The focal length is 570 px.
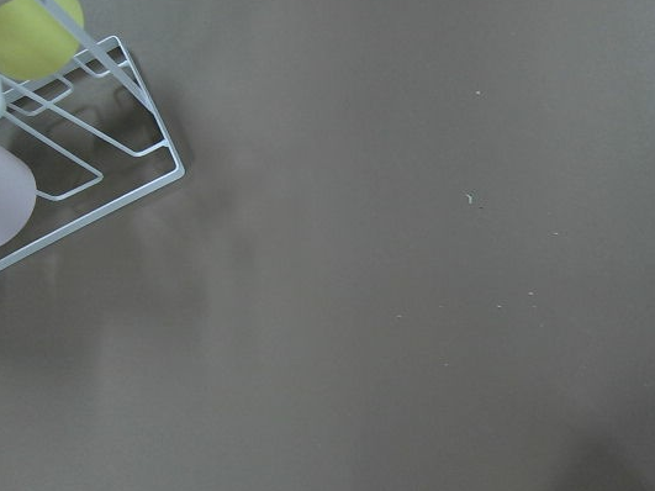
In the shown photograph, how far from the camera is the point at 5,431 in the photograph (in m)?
0.440

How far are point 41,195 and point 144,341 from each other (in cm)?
13.6

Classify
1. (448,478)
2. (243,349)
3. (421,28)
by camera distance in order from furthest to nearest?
(421,28), (243,349), (448,478)

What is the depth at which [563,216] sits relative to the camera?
0.426m

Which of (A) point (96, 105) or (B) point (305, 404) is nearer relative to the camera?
(B) point (305, 404)

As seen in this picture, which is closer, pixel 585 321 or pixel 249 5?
pixel 585 321

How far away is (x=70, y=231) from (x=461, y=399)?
0.327 meters

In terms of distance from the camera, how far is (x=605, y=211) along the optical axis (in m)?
0.424

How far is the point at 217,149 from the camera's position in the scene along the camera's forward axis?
463 mm

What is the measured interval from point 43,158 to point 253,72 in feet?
0.603

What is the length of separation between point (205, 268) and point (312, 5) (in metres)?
0.233

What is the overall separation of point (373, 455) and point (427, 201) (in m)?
0.192

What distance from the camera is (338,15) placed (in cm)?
47.3

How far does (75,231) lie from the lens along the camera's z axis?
0.463 m

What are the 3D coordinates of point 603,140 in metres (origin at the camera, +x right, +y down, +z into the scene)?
(0.212, -0.081, 0.433)

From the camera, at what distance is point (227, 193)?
0.456m

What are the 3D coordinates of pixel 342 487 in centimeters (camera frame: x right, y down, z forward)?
(1.1, 17.4, 40.9)

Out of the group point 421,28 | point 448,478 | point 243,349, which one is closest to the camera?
point 448,478

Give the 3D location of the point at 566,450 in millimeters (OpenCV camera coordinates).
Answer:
(169, 146, 398)

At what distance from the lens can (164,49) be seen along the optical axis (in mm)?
482

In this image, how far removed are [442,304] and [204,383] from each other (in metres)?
0.187

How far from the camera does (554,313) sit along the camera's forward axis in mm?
415

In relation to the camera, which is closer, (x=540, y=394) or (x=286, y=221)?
(x=540, y=394)
